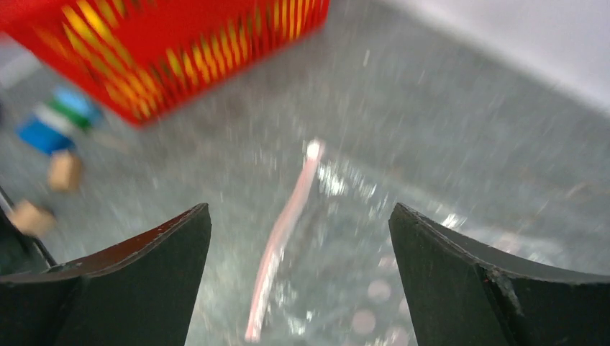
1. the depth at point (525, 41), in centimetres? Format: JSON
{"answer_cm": 51}
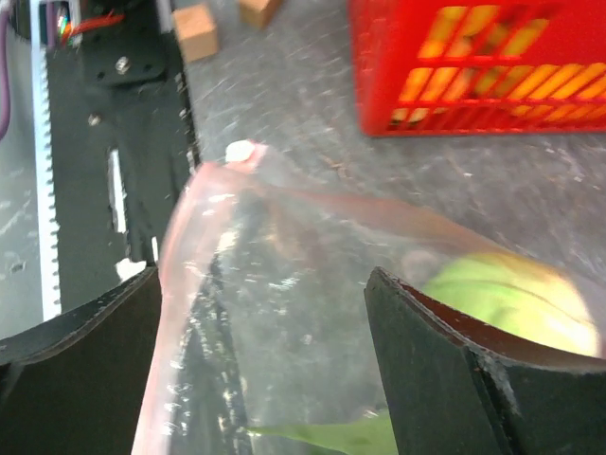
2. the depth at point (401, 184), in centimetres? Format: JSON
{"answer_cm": 34}
